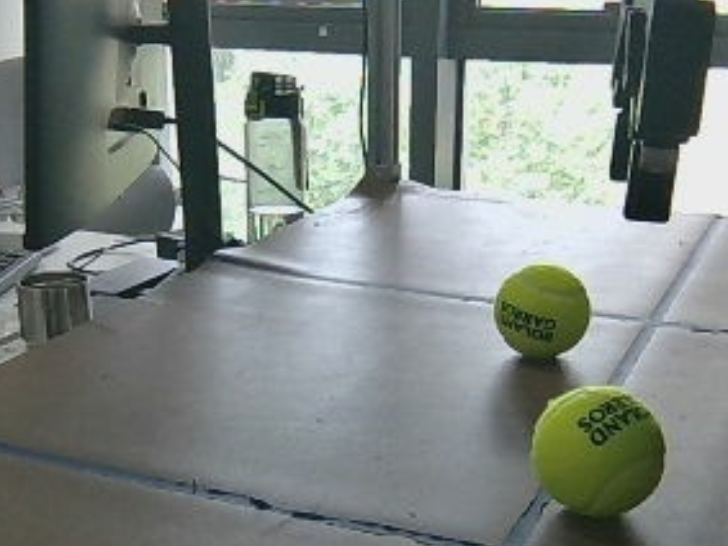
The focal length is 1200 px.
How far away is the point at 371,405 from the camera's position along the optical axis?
76.7 cm

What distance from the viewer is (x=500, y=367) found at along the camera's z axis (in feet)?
2.75

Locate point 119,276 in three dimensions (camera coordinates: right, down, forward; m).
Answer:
(-0.273, 0.005, 1.340)

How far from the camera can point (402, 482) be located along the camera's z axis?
65.9cm

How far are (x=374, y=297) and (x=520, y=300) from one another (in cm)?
19.9

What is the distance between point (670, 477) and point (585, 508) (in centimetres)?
8.7

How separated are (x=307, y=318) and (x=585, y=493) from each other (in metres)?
0.39

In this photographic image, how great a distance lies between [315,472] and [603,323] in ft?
1.15

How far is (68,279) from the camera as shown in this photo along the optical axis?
0.98 m

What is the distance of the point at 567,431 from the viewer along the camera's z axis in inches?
23.67

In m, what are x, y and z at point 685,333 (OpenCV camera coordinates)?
(0.244, 0.046, 0.909)

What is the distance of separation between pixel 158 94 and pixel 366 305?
47.1cm

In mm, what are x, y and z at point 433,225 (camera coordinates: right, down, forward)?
(72, -49, 1248)

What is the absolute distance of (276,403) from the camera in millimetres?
772

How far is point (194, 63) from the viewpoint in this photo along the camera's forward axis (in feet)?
4.01

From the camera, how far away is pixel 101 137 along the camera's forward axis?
115.3 cm

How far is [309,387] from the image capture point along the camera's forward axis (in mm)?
797
